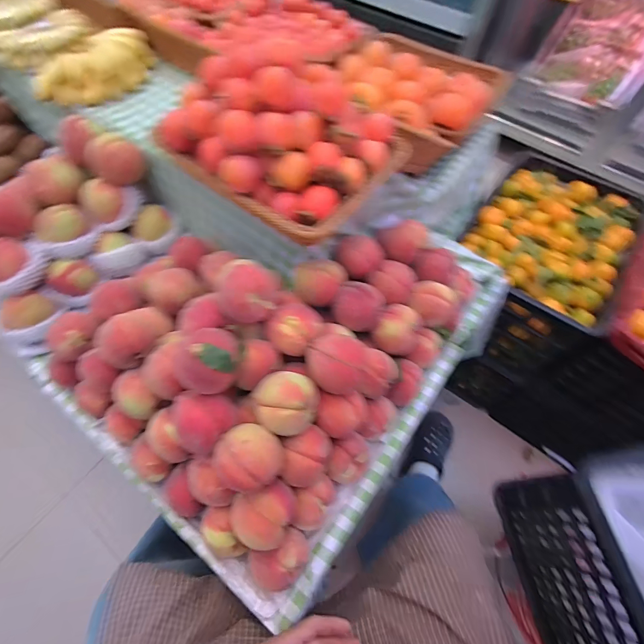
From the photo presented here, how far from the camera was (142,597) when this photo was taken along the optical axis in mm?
474

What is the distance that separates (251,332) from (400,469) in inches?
29.35

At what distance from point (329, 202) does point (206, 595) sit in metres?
0.582

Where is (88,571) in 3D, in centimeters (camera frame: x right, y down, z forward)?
(-72.0, 76.9, 105.8)

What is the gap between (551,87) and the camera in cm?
145.4

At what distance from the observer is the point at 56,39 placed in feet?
2.170

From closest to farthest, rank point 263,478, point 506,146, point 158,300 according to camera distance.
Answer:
point 263,478, point 158,300, point 506,146

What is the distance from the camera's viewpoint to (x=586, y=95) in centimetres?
142.5

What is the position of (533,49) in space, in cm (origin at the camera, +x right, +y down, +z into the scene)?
(88.9, -114.3, 143.8)

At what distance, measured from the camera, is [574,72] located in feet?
4.685

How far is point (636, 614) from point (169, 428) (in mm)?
570

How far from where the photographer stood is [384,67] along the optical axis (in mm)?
737

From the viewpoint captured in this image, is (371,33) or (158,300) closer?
(158,300)

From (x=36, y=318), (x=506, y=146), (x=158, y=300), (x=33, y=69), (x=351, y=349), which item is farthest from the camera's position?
(x=506, y=146)

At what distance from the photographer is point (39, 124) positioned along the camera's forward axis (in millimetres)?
734

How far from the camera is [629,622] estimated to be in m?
0.393

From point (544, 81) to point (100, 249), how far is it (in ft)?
5.949

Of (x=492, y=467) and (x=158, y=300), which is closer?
(x=158, y=300)

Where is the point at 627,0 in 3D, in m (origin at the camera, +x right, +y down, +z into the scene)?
(1.157, -1.217, 1.297)

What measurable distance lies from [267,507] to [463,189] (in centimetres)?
78.8

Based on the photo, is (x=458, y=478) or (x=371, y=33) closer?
(x=371, y=33)

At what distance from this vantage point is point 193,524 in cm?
46.0

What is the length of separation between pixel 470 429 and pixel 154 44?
1.300m
